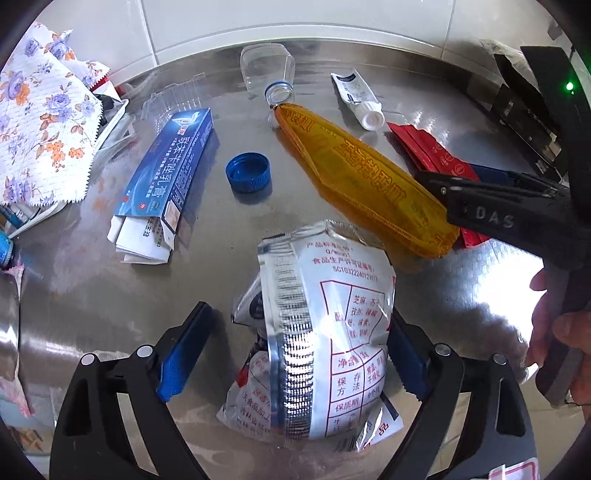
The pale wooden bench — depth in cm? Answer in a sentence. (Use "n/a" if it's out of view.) n/a
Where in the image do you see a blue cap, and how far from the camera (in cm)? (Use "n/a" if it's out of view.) (248, 172), 16.2 centimetres
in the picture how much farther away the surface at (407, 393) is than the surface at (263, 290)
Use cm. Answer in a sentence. The difference in camera distance, the surface at (407, 393) minus the surface at (263, 290), is 3.0 centimetres.
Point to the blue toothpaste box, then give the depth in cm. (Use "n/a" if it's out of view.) (166, 170), 13.8 centimetres
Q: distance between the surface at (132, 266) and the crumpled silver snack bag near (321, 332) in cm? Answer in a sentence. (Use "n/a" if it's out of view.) The 3D distance between the surface at (132, 266) and the crumpled silver snack bag near (321, 332) comes to 14.4 centimetres.
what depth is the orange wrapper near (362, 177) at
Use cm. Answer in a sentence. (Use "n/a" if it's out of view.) The depth of the orange wrapper near (362, 177) is 15.2 centimetres.
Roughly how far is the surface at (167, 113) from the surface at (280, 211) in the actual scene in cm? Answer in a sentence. As the crow flies, the surface at (167, 113) to the surface at (280, 211) is 22.8 centimetres.
